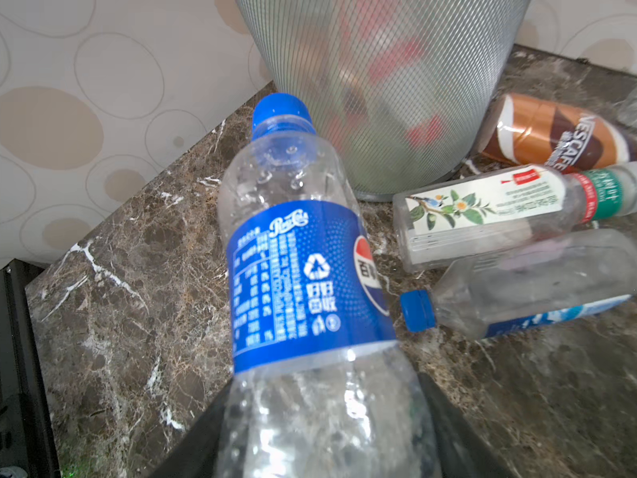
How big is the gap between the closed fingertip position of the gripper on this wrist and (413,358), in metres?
0.162

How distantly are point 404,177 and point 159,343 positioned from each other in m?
0.310

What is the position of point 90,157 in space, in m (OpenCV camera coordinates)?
(-0.341, -0.115, 0.419)

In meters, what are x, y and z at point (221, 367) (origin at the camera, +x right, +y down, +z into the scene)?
(-0.095, 0.119, 0.271)

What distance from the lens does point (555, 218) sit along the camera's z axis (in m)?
0.193

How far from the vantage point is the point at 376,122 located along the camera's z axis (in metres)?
0.209

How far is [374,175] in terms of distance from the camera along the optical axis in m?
0.267

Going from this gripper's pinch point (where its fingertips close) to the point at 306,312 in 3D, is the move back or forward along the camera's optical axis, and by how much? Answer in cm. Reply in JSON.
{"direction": "back", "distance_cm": 2.6}

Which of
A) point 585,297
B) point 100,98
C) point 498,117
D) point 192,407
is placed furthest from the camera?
point 100,98

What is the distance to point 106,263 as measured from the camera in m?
0.377

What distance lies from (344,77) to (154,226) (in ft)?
1.086

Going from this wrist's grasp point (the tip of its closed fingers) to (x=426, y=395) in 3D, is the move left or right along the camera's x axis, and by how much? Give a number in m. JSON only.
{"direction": "right", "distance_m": 0.028}

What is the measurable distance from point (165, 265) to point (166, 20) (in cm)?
32.7

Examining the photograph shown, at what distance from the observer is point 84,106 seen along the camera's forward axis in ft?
1.259

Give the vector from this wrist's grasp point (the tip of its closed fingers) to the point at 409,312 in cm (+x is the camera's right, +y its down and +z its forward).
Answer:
(6.8, 0.5, 11.3)

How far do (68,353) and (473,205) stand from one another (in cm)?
45.8

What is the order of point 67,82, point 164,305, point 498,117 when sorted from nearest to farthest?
point 498,117 → point 164,305 → point 67,82

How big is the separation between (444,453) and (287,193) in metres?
0.079

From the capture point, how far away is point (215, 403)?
0.080m

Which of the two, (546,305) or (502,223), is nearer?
(546,305)

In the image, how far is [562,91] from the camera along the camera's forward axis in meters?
0.306

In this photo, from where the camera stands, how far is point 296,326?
0.068m

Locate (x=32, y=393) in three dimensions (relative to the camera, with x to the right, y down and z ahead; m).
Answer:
(-0.315, 0.160, 0.315)

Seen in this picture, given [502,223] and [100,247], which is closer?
[502,223]

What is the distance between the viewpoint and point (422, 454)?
6.2 centimetres

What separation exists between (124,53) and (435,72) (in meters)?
0.423

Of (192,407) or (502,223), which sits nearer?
(502,223)
